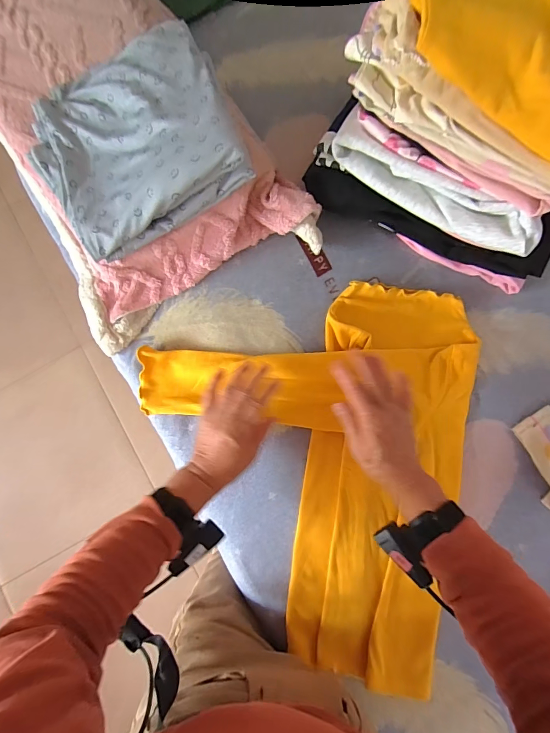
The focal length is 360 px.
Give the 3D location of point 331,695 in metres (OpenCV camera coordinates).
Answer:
(0.060, 0.351, 0.382)

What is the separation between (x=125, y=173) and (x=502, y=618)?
2.061 ft

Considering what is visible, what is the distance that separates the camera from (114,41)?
0.498 metres

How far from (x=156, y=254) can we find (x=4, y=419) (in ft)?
3.983

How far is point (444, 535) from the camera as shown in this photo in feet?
1.184

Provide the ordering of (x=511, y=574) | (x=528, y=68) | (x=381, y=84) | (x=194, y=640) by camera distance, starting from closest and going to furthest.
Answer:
1. (x=511, y=574)
2. (x=528, y=68)
3. (x=381, y=84)
4. (x=194, y=640)

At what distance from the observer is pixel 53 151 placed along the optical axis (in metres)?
0.496

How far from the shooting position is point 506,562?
0.339m

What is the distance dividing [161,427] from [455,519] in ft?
1.367

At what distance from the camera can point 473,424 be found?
52.0 centimetres

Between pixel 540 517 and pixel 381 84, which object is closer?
pixel 381 84

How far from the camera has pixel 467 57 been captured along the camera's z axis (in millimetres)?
358

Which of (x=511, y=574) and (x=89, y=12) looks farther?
(x=89, y=12)

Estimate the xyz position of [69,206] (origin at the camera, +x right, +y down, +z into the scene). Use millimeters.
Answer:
(-275, -215, 479)

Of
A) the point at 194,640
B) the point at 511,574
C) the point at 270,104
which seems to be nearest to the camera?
the point at 511,574

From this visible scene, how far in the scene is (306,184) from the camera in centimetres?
54.3

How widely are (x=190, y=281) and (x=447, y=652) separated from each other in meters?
0.652

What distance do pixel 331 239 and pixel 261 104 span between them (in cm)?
27.6

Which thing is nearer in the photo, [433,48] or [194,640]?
[433,48]

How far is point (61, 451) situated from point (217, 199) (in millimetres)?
1227

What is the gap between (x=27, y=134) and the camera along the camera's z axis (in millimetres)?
519

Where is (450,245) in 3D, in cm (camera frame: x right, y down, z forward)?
(25.9, -17.8, 52.7)

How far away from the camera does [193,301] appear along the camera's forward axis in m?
0.552
